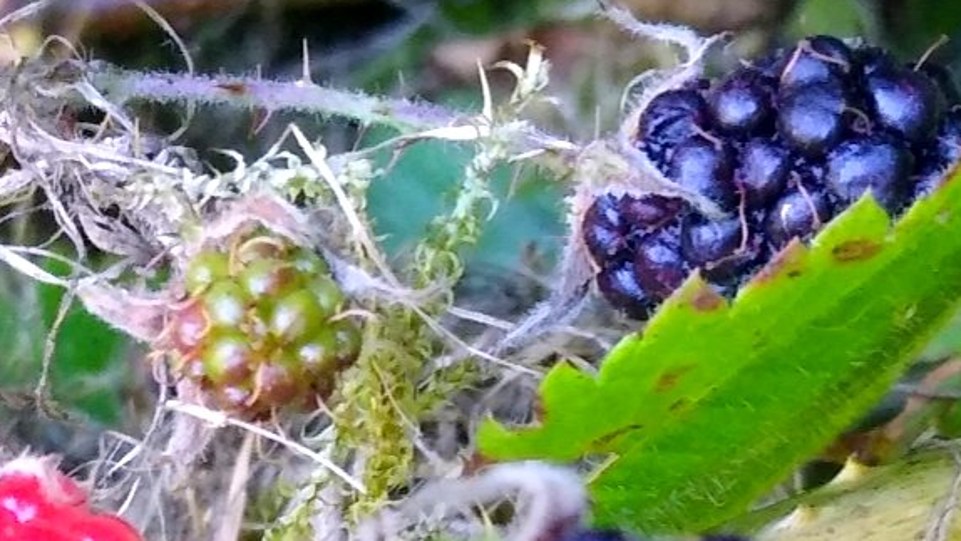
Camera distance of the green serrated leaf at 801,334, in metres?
0.122
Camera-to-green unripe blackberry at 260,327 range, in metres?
0.130
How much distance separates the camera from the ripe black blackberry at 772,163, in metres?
0.130
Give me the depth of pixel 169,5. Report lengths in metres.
0.190
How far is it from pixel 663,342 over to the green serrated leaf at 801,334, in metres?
0.009
